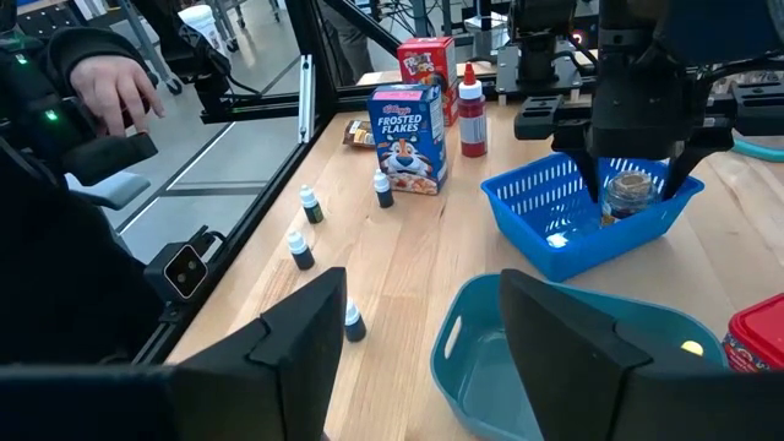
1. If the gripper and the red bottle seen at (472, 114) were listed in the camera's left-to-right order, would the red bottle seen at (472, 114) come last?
yes
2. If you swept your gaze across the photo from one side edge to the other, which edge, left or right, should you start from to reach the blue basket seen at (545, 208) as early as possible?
right
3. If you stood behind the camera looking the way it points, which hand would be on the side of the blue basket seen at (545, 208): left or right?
right
